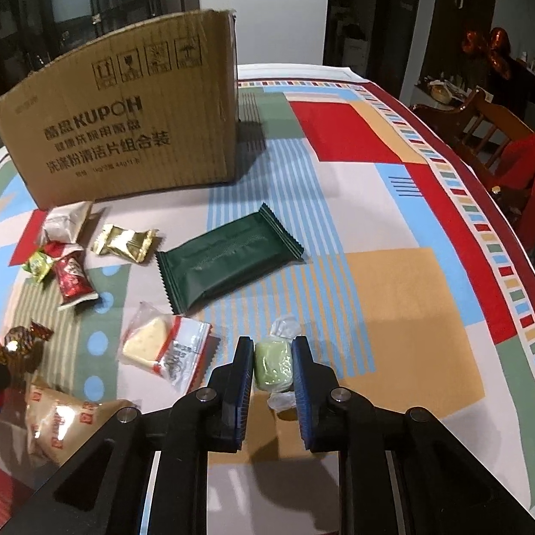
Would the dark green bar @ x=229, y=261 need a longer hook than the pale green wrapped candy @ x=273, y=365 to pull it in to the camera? Yes.
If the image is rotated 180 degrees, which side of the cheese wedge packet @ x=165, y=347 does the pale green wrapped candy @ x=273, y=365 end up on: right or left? Left.
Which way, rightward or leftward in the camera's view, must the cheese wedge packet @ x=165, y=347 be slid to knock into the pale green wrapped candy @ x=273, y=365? Rightward.
